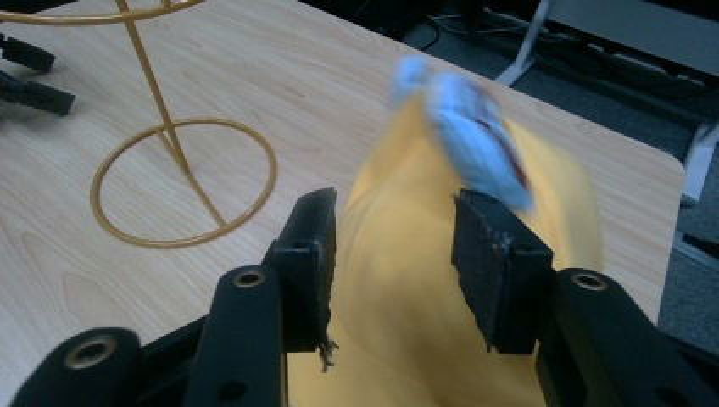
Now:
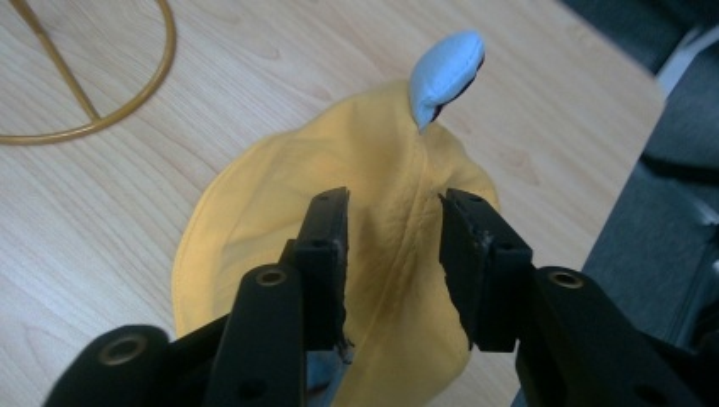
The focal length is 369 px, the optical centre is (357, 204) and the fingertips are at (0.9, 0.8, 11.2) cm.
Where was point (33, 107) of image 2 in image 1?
[181, 221]
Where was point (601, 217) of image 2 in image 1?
[658, 268]
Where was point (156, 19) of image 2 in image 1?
[262, 156]
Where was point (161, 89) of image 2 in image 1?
[268, 200]
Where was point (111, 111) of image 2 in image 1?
[233, 219]
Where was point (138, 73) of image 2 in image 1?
[251, 192]
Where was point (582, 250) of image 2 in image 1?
[650, 298]
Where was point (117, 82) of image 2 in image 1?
[237, 199]
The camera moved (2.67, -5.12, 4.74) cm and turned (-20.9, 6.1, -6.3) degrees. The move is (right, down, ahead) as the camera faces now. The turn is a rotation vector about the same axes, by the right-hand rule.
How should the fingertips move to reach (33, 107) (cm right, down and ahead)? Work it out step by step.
Match in image 1: (181, 221)
Lens distortion: small
With the camera's turn undone = (181, 221) rotated by (20.9, -6.1, 6.3) degrees = (123, 54)
Disparity in x = 123 - 33 = 90 px
Pixels from centre = 123 - 357 = -234 px
Depth = (focal length * move right - pixels from centre * move ahead) / disparity = (369 * 2.67 - (-234) * 4.74) / 90 = (985.23 - (-1109.16)) / 90 = 2094.39 / 90 = 23.3 cm
Right of the camera ≈ -20.7 cm
Down from the camera ≈ -6.2 cm
Offset = (right, down, depth) - fingertips = (-20.7, -6.2, 23.3) - (0.9, 0.8, 11.2) = (-21.6, -7.0, 12.1) cm
Would the fingertips close on that exact spot? no
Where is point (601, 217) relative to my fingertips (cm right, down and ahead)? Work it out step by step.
Match in image 1: (658, 268)
Lens distortion: small
With the camera's turn undone = (658, 268) rotated by (20.9, -6.1, 6.3) degrees = (594, 161)
Disparity in y = 161 - 217 = -56 px
Pixels from centre = 161 - 204 = -43 px
Depth = (focal length * move down - pixels from centre * move ahead) / disparity = (369 * (-5.12) - (-43) * 4.74) / (-56) = (-1889.28 - (-203.82)) / (-56) = -1685.46 / (-56) = 30.1 cm
Right of the camera = (x - centre x) * depth / focal length = (601 - 357) * 30.1 / 369 = 19.9 cm
Down from the camera = (y - centre y) * depth / focal length = (217 - 204) * 30.1 / 369 = 1.1 cm
Offset = (right, down, depth) - fingertips = (19.9, 1.1, 30.1) - (0.9, 0.8, 11.2) = (19.0, 0.3, 18.9) cm
Would the fingertips close on that exact spot? no
